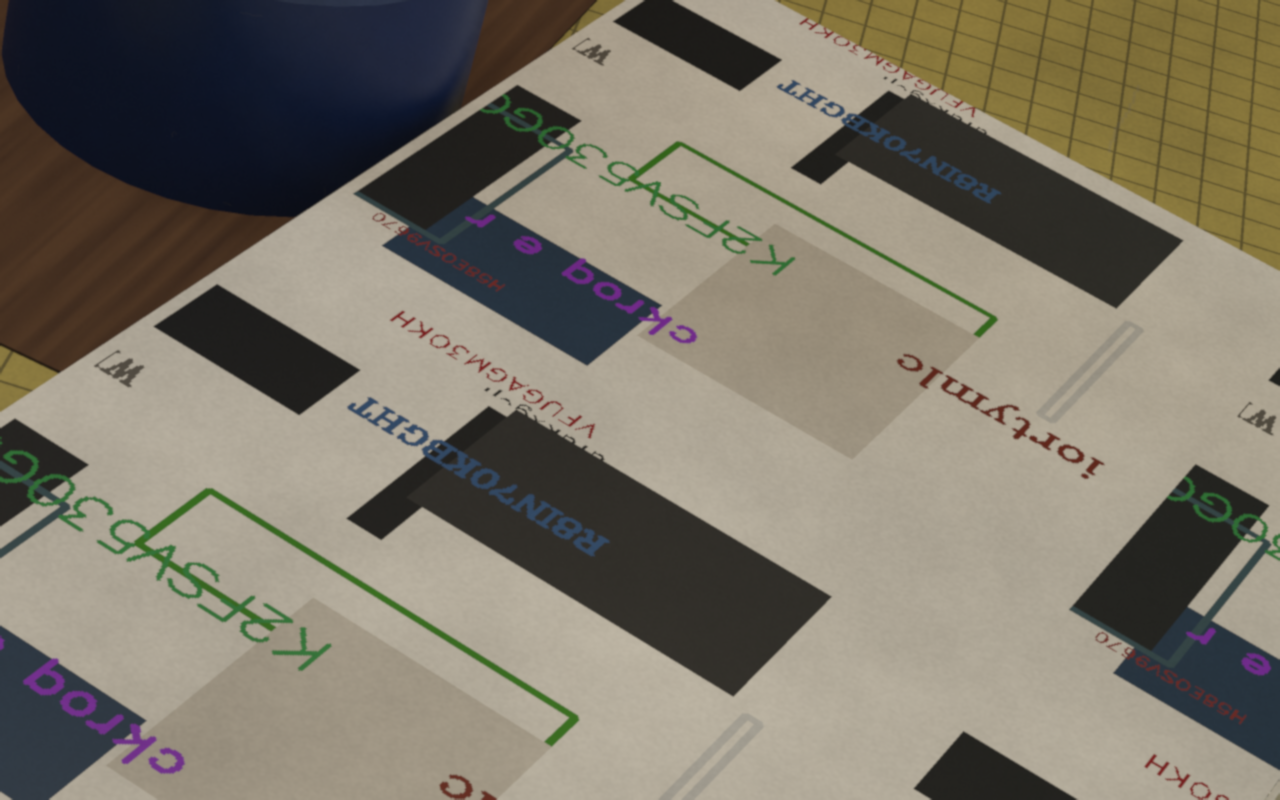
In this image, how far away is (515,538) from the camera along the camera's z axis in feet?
1.493

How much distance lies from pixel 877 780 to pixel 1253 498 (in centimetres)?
9.9

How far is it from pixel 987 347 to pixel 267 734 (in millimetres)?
153

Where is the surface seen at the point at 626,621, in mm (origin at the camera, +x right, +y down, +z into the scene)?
(-2, 30, 447)

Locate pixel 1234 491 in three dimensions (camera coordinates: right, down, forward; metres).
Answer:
(0.090, 0.014, 0.504)

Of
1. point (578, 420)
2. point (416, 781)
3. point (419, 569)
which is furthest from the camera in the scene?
point (578, 420)

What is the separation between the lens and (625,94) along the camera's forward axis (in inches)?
21.63

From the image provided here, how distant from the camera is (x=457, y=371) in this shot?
48.1 cm

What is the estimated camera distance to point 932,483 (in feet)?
1.600

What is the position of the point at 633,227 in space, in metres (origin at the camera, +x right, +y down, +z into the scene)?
(-0.001, -0.027, 0.520)

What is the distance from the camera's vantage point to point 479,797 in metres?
0.415

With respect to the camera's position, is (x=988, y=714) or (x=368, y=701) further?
(x=988, y=714)

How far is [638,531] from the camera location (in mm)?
463

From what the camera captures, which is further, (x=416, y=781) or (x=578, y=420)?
(x=578, y=420)

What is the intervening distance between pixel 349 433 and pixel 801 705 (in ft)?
0.245

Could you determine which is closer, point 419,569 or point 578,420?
point 419,569

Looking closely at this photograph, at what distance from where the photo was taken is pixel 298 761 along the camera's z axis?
41.2 cm

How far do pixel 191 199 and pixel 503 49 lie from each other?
0.080m

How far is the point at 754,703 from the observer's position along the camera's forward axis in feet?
1.446

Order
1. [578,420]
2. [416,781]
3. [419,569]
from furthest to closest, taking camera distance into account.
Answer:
[578,420]
[419,569]
[416,781]

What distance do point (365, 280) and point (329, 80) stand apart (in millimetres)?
38

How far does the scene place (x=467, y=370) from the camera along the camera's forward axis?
48.1cm

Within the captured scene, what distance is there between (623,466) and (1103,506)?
74mm
